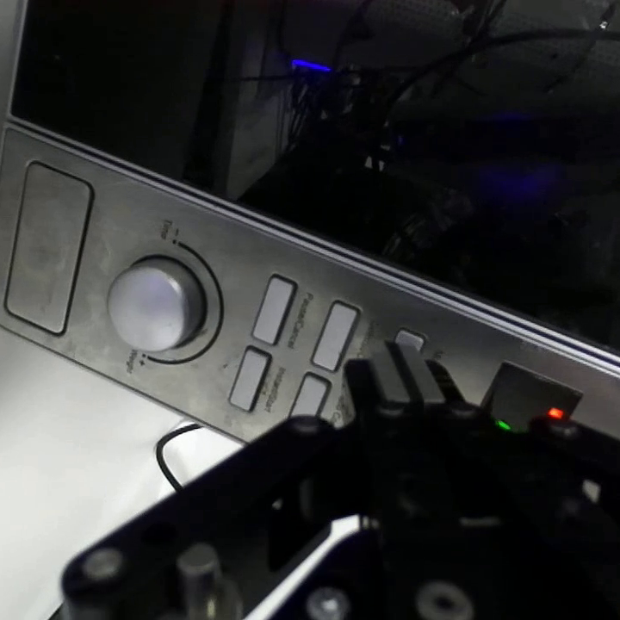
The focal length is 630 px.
Looking at the dial, how wide is it?
A: 0.057 m
B: 0.100 m
C: 0.033 m
=> C
What's the camera depth reading for the dial?
A: 0.208 m
B: 0.141 m
C: 0.306 m
=> A
For this image, determine the depth of the display.
A: 0.187 m
B: 0.266 m
C: 0.377 m
=> A
